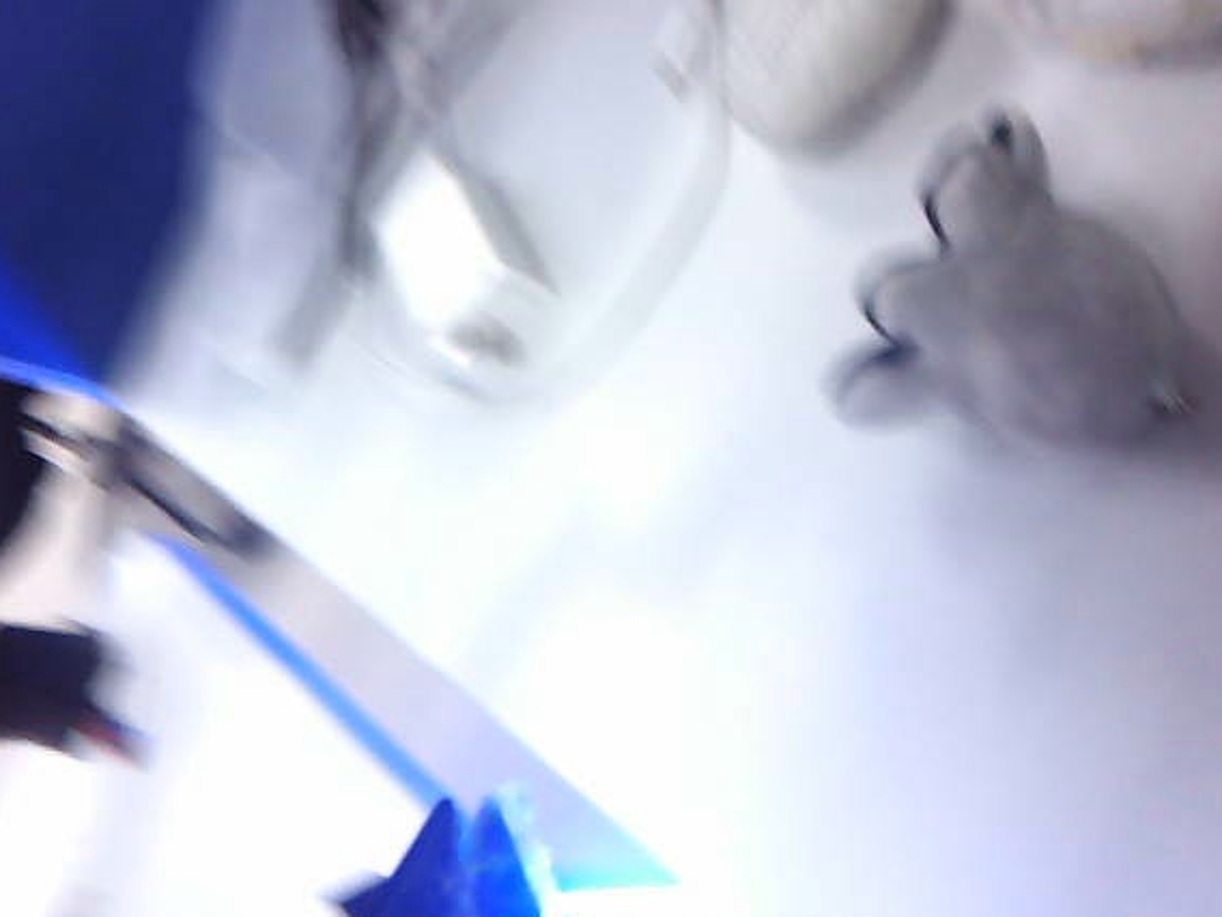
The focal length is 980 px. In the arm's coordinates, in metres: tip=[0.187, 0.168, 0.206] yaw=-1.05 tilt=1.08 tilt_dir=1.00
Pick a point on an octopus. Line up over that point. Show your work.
Octopus: pixel (1038, 321)
Where the gripper would land: (1040, 812)
Offset right in the image ≈ 0.028 m
Offset up in the image ≈ 0.095 m
Image right, in the arm's axes = (cos(yaw), sin(yaw)) = (cos(-1.05), sin(-1.05)) = (0.498, -0.867)
Image up, in the arm's axes = (-sin(yaw), cos(yaw)) = (0.867, 0.498)
Move = offset right · image right + offset up · image up = 0.028 · (0.498, -0.867) + 0.095 · (0.867, 0.498) = (0.096, 0.023) m
Target = tip + move = (0.187, 0.168) + (0.096, 0.023) = (0.283, 0.191) m
Length of the move = √(0.096² + 0.023²) = 0.099 m
Lined up before the move (within 0.02 m)? 0.099 ≥ 0.02, so no
